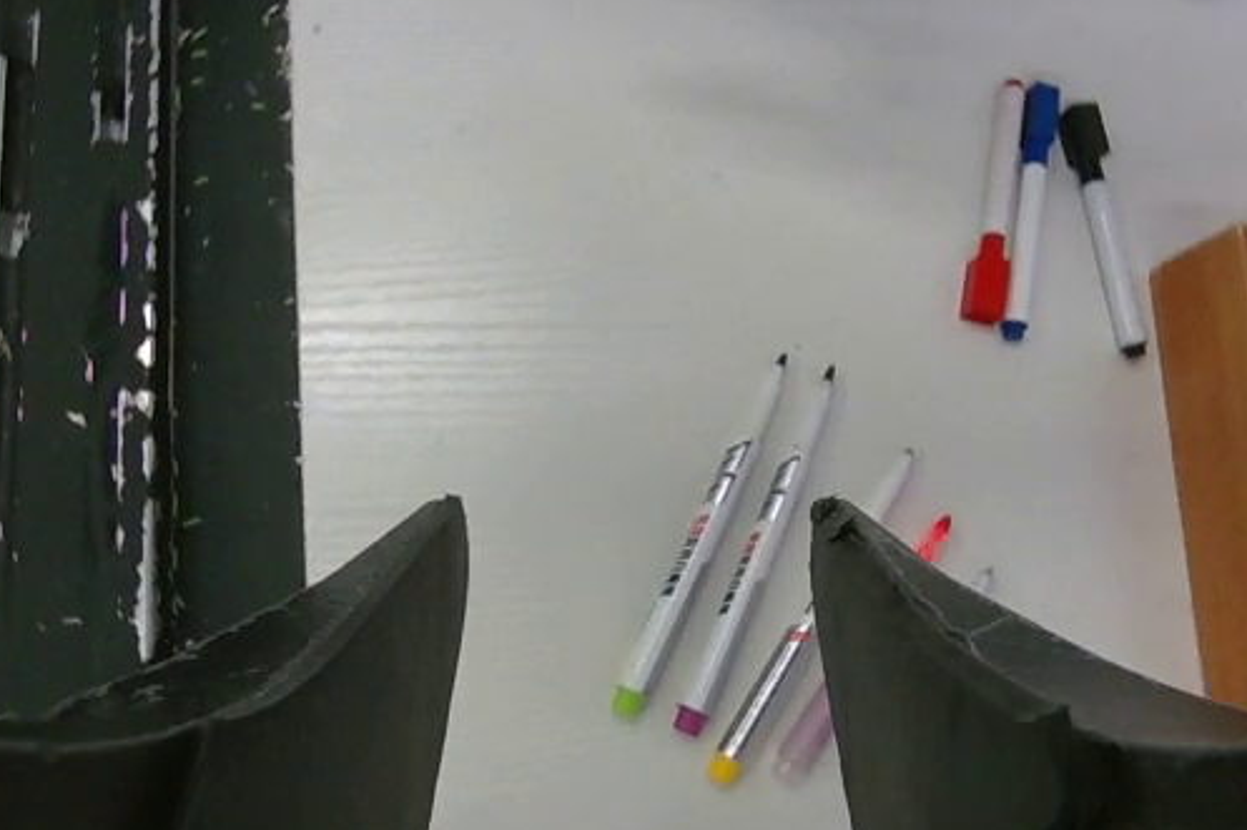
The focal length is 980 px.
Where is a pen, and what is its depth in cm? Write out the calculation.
Position in the image: (786, 487)
Opposite edges: (685, 734), (834, 369)
Size in pixels = √((834 - 685)² + (734 - 369)²) = 394 px
Actual size ≈ 13.3 cm
Depth = focal length · actual size / size in pixels = 980 · 13.3 / 394 = 33.1 cm
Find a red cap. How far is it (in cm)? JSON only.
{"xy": [987, 277], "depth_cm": 36.2}
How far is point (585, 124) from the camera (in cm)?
35.8
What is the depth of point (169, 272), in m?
0.32
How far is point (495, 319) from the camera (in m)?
0.34
